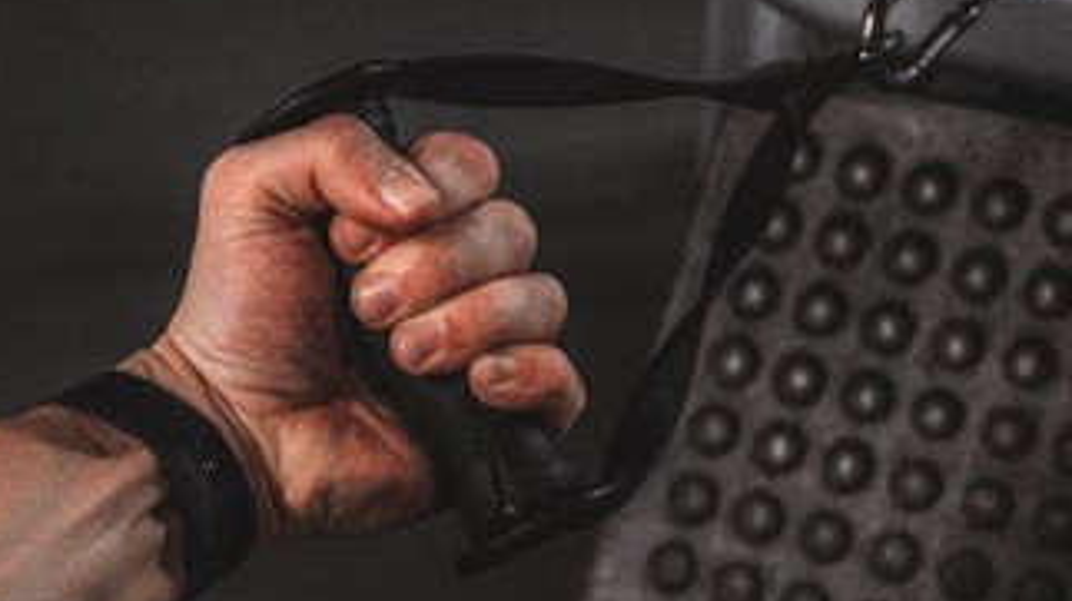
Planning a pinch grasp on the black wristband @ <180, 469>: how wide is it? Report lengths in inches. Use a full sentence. From the image, the width of the black wristband @ <180, 469> is estimated at 0.9in.
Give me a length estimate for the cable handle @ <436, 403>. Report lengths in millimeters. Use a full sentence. A ruler laid along the cable handle @ <436, 403> would read about 134mm.
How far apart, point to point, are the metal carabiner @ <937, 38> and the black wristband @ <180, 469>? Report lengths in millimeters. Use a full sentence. The straight-line distance between the metal carabiner @ <937, 38> and the black wristband @ <180, 469> is 289mm.
